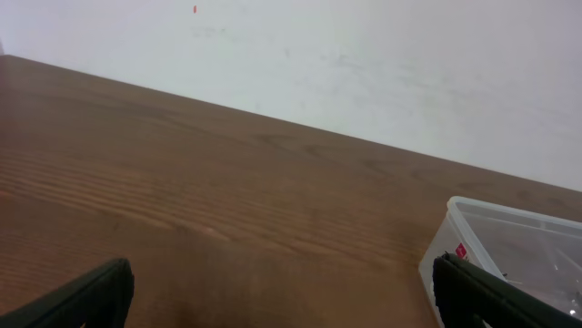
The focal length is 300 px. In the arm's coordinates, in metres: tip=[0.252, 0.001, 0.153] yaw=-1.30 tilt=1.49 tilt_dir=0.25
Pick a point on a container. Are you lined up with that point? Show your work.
Container: at (522, 244)
Going straight down, the gripper lands: below the picture
Offset right in the picture: about 0.304 m
Offset up in the picture: about 0.179 m
Picture right, in the arm's axes = (cos(yaw), sin(yaw)) = (cos(-1.30), sin(-1.30)) = (0.267, -0.964)
Picture up, in the arm's axes = (-sin(yaw), cos(yaw)) = (0.964, 0.267)
Move = offset right * picture right + offset up * picture up = 0.304 * (0.267, -0.964) + 0.179 * (0.964, 0.267) = (0.254, -0.245) m
Target = tip + move = (0.252, 0.001) + (0.254, -0.245) = (0.506, -0.244) m
Distance to move = sqrt(0.254^2 + (-0.245)^2) = 0.353 m
Lined up (within 0.02 m)? 0.353 >= 0.02, so no
